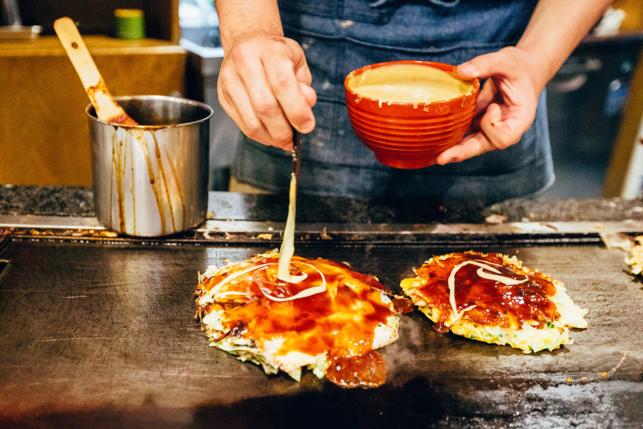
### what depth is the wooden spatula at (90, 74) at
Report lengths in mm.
around 759 mm

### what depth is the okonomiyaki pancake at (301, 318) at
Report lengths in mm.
around 654 mm

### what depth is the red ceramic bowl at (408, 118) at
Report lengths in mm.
around 636 mm

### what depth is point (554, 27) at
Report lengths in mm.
around 804 mm

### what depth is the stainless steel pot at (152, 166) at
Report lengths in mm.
around 729 mm

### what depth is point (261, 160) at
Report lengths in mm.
around 966 mm

